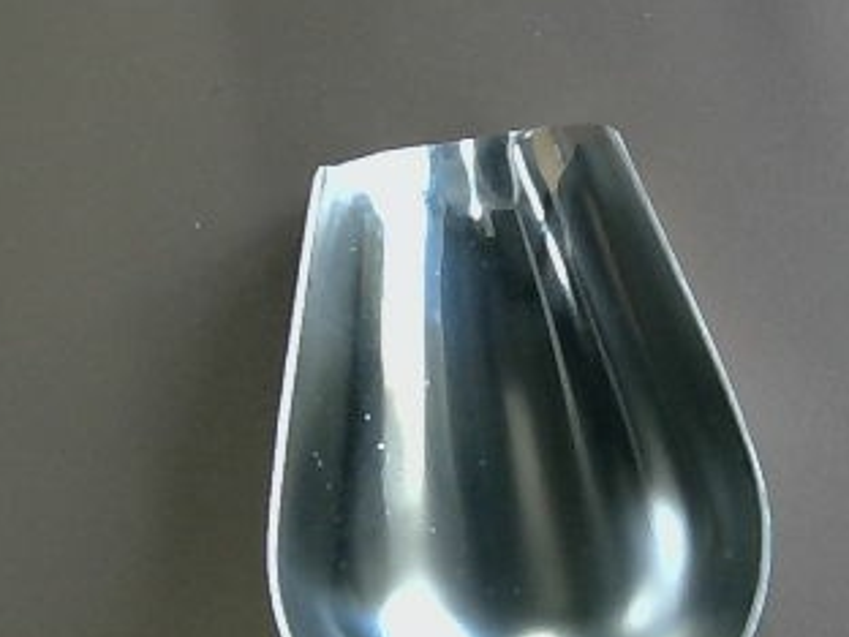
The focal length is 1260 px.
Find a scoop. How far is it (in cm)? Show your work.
Position in the image: (518, 515)
Opposite edges: (270, 537), (766, 537)
Span in pixels = 766 - 270 = 496 px
True span ~ 9.7 cm
Depth = focal length * true span / span in pixels = 1260 * 9.7 / 496 = 24.6 cm
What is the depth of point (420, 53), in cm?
31.0
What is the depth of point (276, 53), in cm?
31.2
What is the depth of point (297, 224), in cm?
30.2
